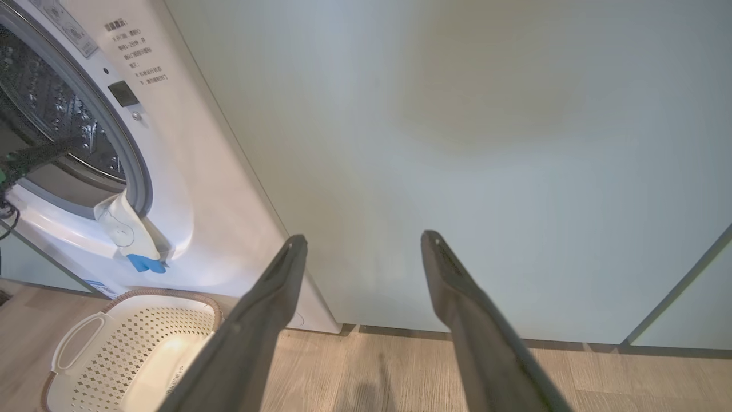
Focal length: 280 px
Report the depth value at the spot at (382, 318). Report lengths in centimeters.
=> The spot at (382, 318) sits about 43.4 cm away.
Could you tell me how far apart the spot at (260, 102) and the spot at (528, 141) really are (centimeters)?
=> Straight line: 20.1 cm.
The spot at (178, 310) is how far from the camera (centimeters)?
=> I'd estimate 53.7 cm.
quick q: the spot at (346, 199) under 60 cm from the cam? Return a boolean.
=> True
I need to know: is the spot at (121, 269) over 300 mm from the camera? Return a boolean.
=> True
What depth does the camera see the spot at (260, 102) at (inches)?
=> The spot at (260, 102) sits about 8.4 in away.
